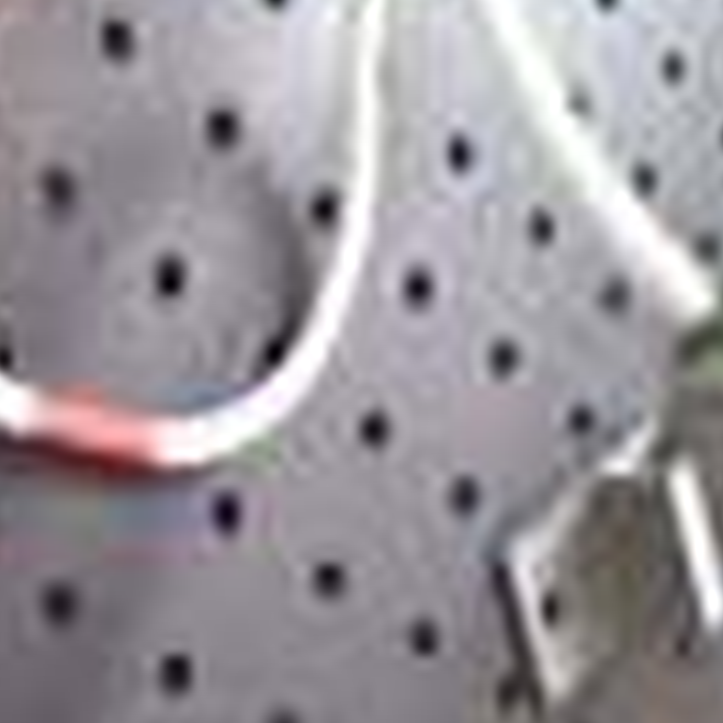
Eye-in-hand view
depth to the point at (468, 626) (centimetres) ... 25.3
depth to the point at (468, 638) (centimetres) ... 25.3
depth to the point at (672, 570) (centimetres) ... 25.3
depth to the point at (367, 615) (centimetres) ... 24.0
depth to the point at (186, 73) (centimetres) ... 22.3
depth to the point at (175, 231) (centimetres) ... 22.1
